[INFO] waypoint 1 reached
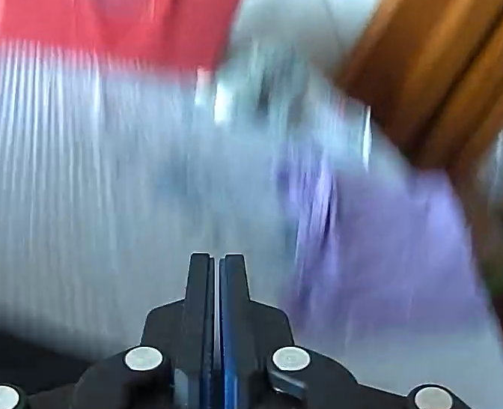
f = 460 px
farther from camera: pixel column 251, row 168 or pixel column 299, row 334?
pixel column 251, row 168
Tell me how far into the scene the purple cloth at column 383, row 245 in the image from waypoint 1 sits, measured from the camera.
14.6 in
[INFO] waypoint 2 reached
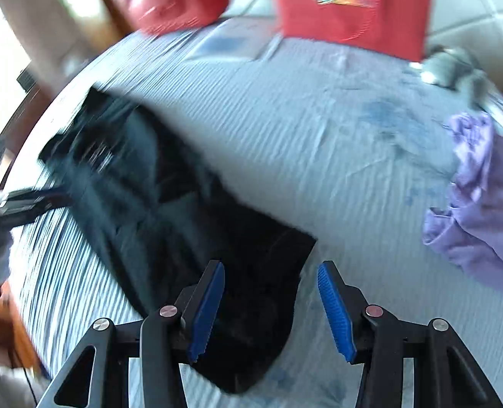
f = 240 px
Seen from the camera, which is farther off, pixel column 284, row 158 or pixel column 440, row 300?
pixel column 284, row 158
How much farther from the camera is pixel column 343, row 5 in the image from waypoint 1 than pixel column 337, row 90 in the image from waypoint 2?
22.1 in
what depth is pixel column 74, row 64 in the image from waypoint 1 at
16.7 in
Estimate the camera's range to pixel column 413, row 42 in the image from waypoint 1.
32.8 in
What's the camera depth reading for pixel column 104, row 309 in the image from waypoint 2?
8.7 in
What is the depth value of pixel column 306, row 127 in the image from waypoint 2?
10.5 in
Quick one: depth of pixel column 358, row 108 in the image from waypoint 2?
10.5 in
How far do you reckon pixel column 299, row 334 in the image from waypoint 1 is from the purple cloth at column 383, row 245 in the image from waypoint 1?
4.0 in
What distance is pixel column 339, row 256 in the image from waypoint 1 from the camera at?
15.3 in
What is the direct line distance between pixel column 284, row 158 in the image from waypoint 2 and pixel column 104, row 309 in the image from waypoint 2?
10.9 in
